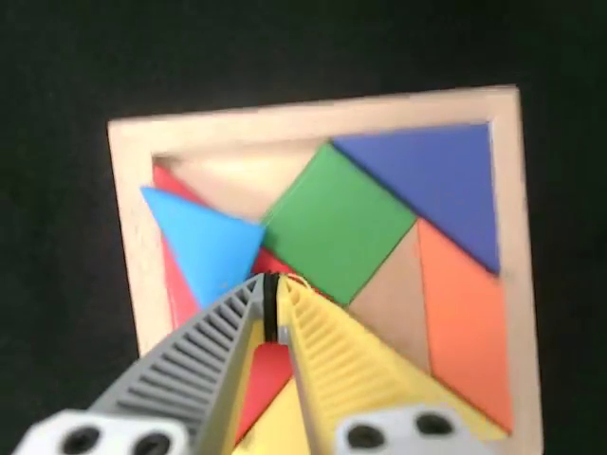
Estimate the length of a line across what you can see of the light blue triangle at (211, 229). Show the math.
Actual size ≈ 2.1 cm
Edge pixels: (168, 250), (236, 217)
Apparent size = √((236 − 168)² + (250 − 217)²) = 76 px
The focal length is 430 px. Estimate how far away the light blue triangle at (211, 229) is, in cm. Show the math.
Distance from the camera = focal length × actual size / apparent size = 430 × 2.1 / 76 = 11.9 cm
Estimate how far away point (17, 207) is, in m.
0.124
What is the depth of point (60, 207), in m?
0.125
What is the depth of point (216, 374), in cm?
8.8
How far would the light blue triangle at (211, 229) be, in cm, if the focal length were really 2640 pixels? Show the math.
Distance from the camera = focal length × actual size / apparent size = 2640 × 2.1 / 76 = 72.9 cm
